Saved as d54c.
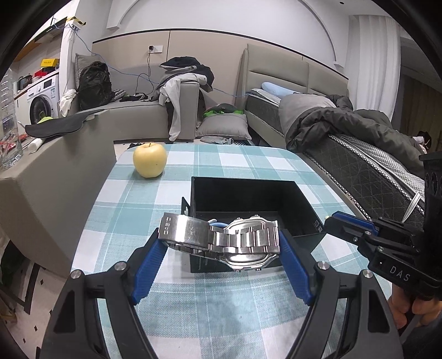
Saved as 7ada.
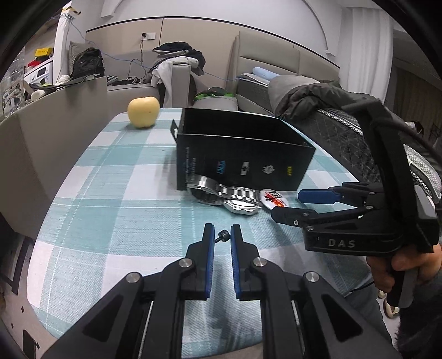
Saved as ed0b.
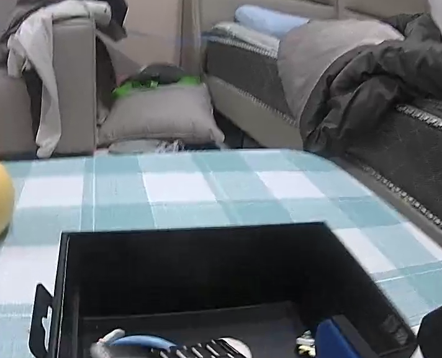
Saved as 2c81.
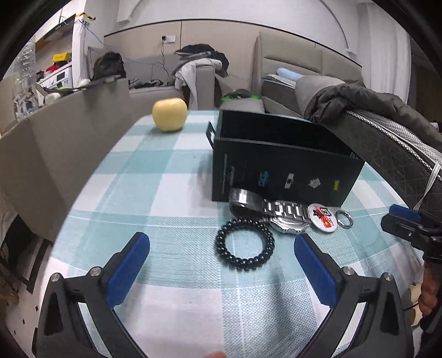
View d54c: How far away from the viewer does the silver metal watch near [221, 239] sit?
4.3 inches

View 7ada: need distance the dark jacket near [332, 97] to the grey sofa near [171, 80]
43.0 inches

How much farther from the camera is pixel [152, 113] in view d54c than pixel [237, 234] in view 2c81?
38.4 inches

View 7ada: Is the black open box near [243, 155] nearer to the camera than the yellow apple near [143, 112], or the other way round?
The black open box

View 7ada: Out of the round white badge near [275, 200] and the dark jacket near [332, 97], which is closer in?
The round white badge

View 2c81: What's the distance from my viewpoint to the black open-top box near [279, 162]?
5.9 inches

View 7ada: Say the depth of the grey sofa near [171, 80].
42.2 inches

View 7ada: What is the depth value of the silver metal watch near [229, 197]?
7.2 inches

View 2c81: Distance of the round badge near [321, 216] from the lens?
6.4 inches

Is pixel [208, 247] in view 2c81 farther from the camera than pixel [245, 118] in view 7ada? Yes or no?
No

